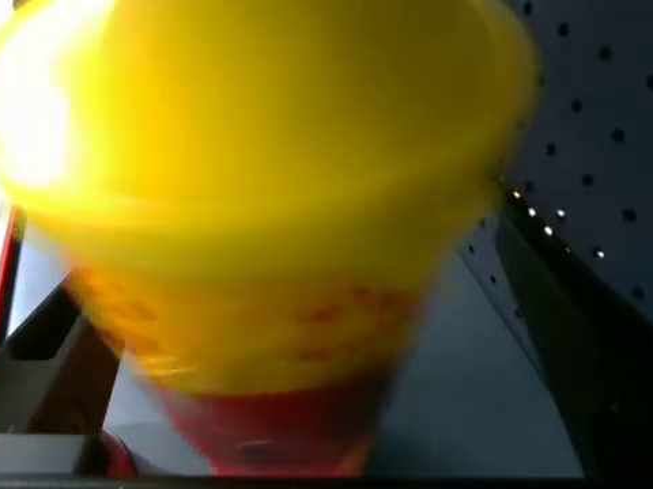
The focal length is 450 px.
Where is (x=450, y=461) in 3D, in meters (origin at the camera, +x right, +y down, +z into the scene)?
(0.060, 0.106, 0.223)

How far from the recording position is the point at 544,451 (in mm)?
228

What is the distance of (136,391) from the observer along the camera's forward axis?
0.24m

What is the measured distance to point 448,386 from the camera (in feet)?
0.81

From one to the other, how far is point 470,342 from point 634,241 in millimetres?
97

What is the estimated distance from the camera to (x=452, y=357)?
258 mm

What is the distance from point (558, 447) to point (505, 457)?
0.03 metres

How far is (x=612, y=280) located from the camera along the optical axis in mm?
222

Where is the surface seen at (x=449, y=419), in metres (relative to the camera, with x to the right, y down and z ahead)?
(0.063, 0.091, 0.236)

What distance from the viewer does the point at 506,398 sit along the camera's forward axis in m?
0.24

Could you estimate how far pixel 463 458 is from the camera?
224mm

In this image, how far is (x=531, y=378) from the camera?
9.93 inches

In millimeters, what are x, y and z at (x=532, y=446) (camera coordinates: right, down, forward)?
(101, 100, 229)

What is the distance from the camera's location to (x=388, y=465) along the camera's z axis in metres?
0.22
